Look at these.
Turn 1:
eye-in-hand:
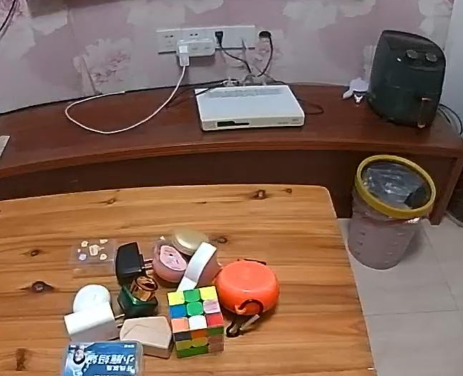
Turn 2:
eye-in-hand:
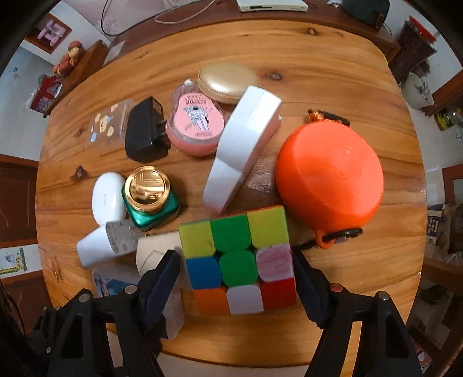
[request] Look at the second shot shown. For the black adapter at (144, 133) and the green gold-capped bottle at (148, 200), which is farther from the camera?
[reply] The black adapter is further away.
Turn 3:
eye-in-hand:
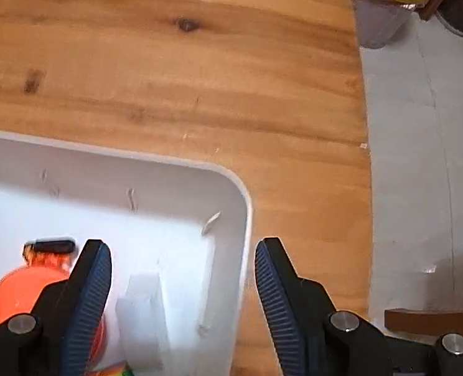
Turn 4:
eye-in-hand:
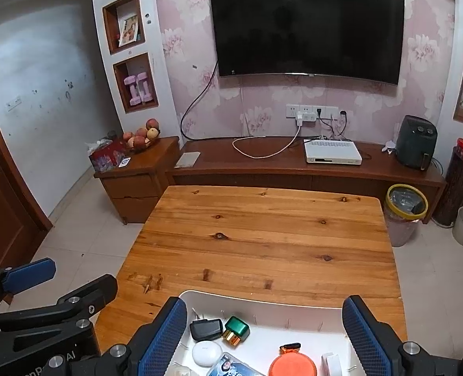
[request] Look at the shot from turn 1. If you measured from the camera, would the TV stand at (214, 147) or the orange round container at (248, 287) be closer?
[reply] The orange round container, I think.
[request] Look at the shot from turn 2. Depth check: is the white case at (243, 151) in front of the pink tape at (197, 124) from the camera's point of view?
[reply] Yes.
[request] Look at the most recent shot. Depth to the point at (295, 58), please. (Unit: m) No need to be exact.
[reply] Approximately 1.21 meters.
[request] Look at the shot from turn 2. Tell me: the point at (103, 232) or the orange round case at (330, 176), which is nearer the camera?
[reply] The orange round case at (330, 176) is in front.
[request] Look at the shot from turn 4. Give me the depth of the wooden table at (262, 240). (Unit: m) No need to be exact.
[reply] Its depth is about 0.55 meters.
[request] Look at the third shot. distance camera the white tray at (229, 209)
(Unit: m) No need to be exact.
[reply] I'd say 0.21 meters.
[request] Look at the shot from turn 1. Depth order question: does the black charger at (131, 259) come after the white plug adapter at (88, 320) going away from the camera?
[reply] Yes.
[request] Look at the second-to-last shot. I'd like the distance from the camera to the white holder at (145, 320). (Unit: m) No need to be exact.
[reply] It's about 0.19 meters away.
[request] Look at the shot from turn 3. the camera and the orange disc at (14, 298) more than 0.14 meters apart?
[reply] Yes.
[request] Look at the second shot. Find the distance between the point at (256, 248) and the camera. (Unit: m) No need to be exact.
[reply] I'd estimate 0.08 meters.
